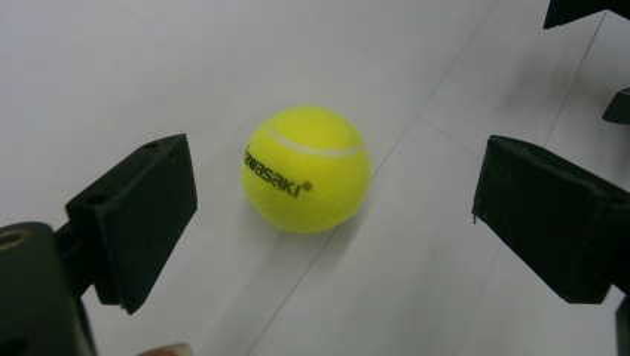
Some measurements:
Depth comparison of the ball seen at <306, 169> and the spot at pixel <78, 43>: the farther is the spot at pixel <78, 43>.
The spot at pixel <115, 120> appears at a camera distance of 8.1 in.
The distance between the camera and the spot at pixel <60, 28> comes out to 9.0 in.
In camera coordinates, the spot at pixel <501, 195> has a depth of 3.3 in.
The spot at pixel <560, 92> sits 10.9 in from the camera.
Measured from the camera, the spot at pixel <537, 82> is 10.9 in away.
